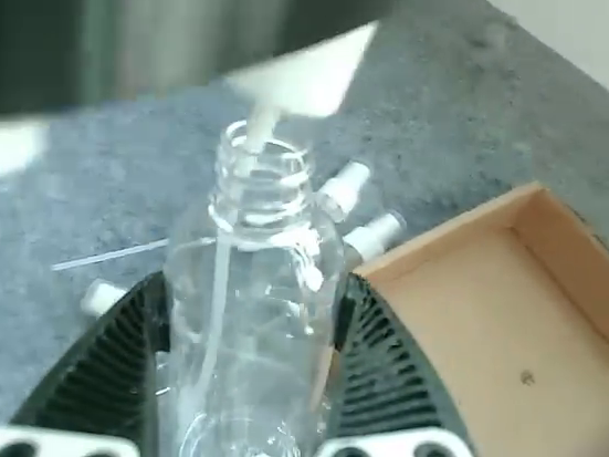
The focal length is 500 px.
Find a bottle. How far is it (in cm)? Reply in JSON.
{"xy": [253, 267], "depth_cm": 12.3}
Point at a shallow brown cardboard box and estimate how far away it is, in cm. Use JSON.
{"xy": [500, 291], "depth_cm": 28.5}
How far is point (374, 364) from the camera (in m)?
0.094
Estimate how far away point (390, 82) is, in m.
0.368
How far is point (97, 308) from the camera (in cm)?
23.9
